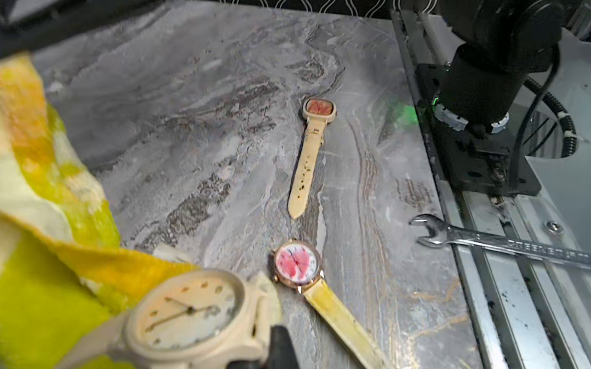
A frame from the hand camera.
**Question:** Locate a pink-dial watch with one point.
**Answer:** (296, 264)

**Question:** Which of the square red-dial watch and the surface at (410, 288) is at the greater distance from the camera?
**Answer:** the square red-dial watch

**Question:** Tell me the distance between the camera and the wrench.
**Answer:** roughly 10.3 inches

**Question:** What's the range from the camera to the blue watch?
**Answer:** no blue watch in this image

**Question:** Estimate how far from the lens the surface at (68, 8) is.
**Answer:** roughly 5.0 inches

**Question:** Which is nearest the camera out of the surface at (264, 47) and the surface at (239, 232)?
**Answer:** the surface at (239, 232)

